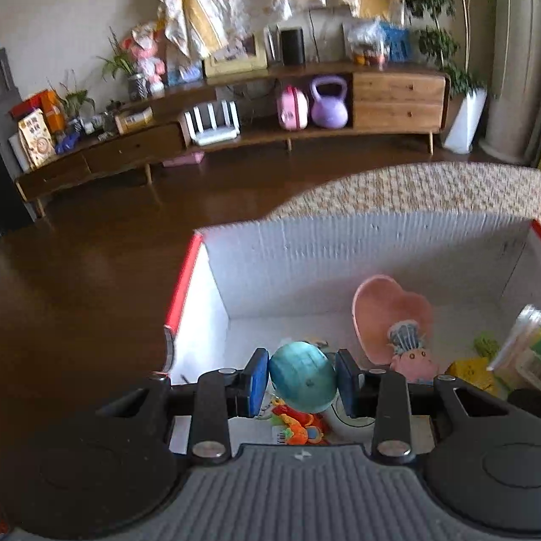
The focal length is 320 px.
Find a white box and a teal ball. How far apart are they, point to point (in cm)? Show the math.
White box: pixel (347, 253), depth ≈ 24.0 cm
Teal ball: pixel (303, 377), depth ≈ 13.5 cm
Difference across the image ≈ 7.2 cm
Depth difference = 24.0 - 13.5 = 10.5 cm
Distance = √(difference across the image² + depth difference²) = √(7.2² + 10.5²) = 12.7 cm
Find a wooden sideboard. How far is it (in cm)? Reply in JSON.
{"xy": [394, 103], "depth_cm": 132.8}
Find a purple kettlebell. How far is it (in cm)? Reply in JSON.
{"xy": [329, 103], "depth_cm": 133.5}
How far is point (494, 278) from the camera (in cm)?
25.7
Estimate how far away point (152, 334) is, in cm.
93.2
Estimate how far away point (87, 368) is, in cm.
84.6
